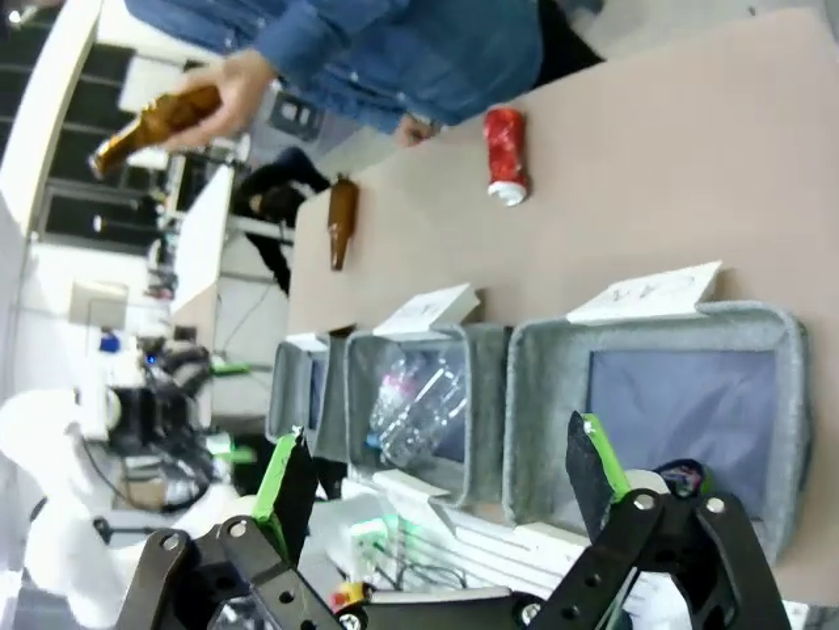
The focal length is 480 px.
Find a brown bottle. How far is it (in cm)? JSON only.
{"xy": [345, 190], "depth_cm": 94.7}
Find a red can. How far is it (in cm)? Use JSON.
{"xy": [502, 124], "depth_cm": 59.8}
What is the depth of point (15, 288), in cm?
361.2
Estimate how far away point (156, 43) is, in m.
4.363
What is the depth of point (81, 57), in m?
4.027
